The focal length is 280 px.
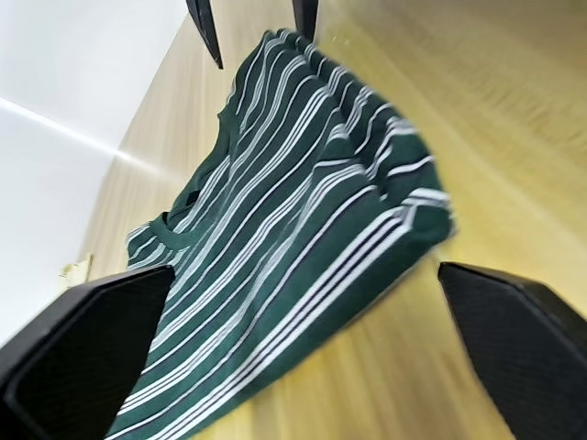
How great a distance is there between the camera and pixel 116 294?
68 mm

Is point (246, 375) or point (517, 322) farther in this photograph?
point (246, 375)

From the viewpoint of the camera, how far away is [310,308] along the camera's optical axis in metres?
0.132

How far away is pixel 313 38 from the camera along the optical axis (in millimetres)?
225

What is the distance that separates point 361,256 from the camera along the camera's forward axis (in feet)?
0.392

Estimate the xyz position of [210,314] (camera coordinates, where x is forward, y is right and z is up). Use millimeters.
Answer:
(193, -60, -53)

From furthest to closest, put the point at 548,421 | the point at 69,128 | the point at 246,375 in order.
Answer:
the point at 69,128 > the point at 246,375 > the point at 548,421

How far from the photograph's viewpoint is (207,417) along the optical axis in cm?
16.6

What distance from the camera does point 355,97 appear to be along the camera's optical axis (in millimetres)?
164

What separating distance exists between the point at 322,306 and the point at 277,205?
80mm

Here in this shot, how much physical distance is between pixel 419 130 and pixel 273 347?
12.9cm

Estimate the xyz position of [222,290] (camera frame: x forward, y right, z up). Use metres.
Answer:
(0.194, -0.053, -0.036)

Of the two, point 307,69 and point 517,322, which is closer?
point 517,322

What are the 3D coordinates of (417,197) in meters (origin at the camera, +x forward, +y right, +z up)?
(0.116, 0.050, 0.017)

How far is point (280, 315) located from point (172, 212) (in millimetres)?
217

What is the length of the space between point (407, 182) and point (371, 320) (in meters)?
0.062

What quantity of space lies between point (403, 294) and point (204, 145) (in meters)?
0.312

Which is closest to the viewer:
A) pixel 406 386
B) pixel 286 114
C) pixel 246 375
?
pixel 406 386

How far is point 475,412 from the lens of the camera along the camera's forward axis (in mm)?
89

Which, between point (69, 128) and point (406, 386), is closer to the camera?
point (406, 386)

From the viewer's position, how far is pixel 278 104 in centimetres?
22.0

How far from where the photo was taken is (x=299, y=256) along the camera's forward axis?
0.140m
